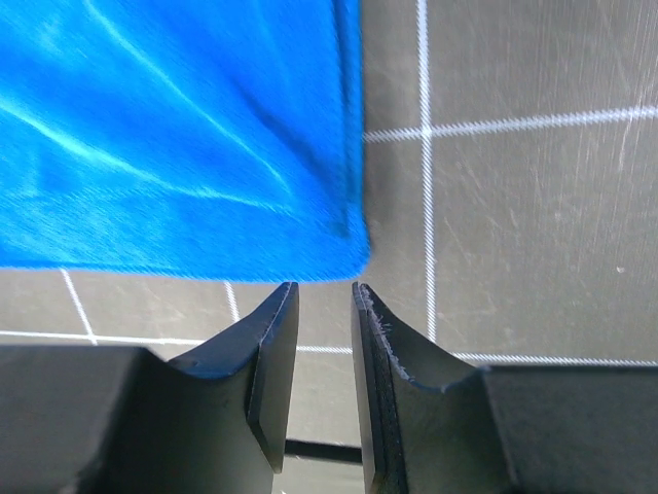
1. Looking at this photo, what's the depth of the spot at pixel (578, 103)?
approximately 0.142 m
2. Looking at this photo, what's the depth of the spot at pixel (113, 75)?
approximately 0.173 m
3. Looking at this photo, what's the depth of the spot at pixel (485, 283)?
approximately 0.178 m
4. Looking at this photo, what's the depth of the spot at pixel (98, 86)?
approximately 0.176 m
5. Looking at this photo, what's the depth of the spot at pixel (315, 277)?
approximately 0.193 m
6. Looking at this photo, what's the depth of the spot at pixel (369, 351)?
approximately 0.096 m
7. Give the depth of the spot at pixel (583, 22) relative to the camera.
approximately 0.133 m
